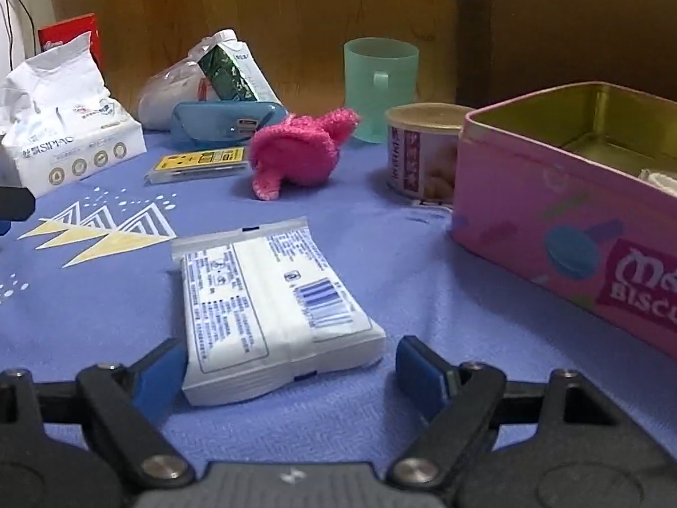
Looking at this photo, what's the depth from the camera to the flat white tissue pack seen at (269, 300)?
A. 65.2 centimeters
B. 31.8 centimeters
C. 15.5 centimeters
C.
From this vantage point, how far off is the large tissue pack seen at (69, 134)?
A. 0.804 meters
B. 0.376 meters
B.
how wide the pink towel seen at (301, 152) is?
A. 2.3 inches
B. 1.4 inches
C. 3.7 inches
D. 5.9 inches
A.
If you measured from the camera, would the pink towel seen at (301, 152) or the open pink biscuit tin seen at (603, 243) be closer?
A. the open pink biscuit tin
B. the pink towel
A.
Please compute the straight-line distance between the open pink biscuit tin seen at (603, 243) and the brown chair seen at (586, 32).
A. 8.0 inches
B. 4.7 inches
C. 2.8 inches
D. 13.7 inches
D.
